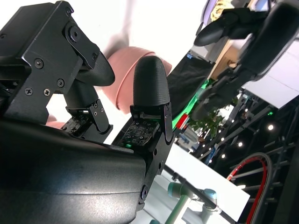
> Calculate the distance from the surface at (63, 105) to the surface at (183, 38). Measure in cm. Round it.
about 51 centimeters
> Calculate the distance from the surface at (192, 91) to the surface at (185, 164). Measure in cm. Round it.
about 122 centimeters
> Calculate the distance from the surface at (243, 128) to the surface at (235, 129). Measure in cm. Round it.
about 19 centimeters
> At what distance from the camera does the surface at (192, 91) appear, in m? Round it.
about 1.11 meters
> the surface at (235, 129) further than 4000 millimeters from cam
yes
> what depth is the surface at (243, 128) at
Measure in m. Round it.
about 4.76 meters
